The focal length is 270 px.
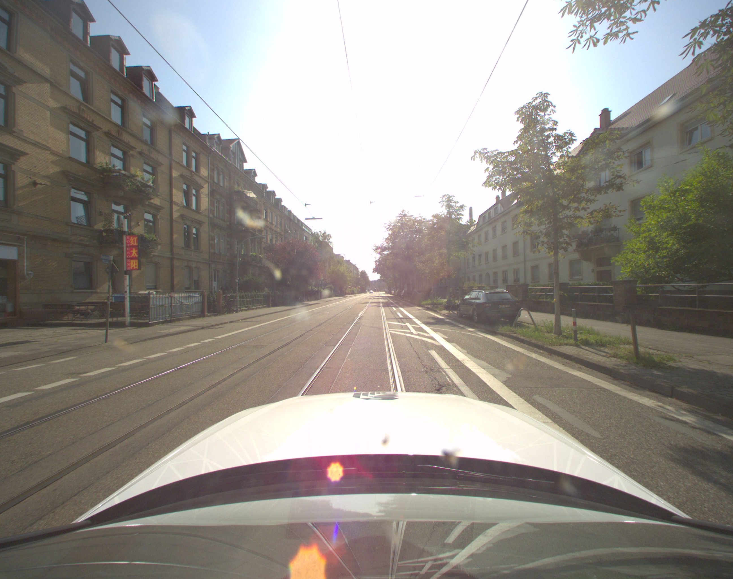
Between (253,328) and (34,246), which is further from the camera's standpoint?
(34,246)

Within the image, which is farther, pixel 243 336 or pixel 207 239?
pixel 207 239

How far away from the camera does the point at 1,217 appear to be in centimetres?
1210

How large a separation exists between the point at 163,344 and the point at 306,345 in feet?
15.5

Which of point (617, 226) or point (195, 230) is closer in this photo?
point (617, 226)

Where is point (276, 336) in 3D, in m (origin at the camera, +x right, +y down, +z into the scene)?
(-3.29, 1.67, 9.54)

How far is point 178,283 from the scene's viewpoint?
22.9 metres

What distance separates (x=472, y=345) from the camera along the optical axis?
24.7ft

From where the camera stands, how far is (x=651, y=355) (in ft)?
17.5

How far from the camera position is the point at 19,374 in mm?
5578

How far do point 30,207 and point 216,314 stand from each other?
9573 millimetres

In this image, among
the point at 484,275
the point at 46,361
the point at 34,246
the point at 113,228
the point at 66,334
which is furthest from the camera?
the point at 484,275

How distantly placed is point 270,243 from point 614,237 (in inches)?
1622

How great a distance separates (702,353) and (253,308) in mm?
24508

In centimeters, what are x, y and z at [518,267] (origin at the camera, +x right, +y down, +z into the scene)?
(1604, -226, 2998)

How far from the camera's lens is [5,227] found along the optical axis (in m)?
12.3

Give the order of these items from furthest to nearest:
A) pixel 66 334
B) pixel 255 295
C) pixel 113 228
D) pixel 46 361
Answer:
1. pixel 255 295
2. pixel 113 228
3. pixel 66 334
4. pixel 46 361

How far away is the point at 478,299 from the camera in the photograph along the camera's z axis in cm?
1266

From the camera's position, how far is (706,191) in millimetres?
8744

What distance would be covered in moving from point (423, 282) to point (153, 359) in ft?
173

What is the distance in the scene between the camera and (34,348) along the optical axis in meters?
8.27

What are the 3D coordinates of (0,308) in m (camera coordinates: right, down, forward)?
(-16.75, 0.91, 12.39)

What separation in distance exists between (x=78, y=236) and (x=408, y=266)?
35.1m
